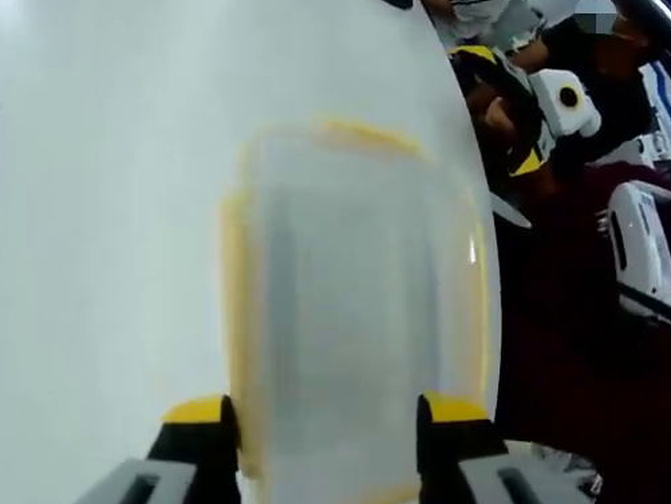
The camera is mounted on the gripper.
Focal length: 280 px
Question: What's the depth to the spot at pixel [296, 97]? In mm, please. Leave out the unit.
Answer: 217

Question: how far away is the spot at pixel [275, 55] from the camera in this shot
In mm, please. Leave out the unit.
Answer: 217

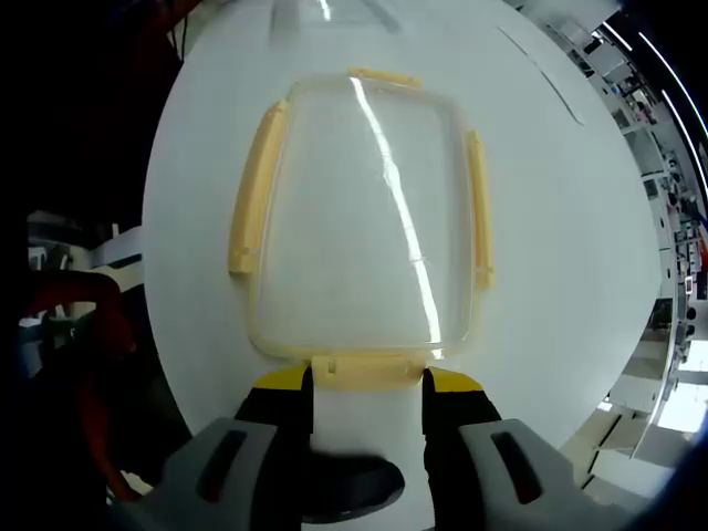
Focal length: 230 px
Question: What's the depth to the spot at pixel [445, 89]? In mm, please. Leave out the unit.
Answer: 168

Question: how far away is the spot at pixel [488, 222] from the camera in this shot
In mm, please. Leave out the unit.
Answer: 150

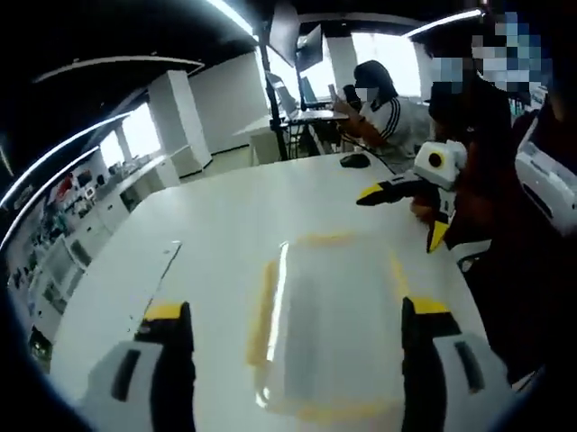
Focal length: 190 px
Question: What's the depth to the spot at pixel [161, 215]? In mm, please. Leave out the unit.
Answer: 613

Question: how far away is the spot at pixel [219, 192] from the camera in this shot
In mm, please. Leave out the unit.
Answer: 655

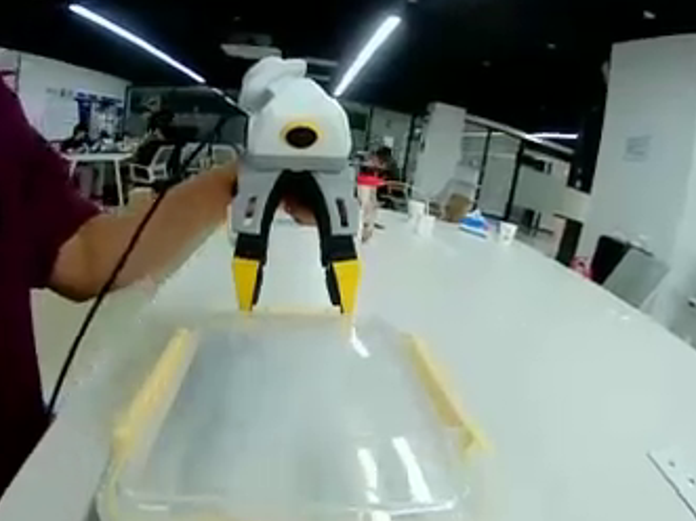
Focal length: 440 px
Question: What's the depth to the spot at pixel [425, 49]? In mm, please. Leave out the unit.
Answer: 5020

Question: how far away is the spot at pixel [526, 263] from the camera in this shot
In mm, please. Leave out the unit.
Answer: 1497

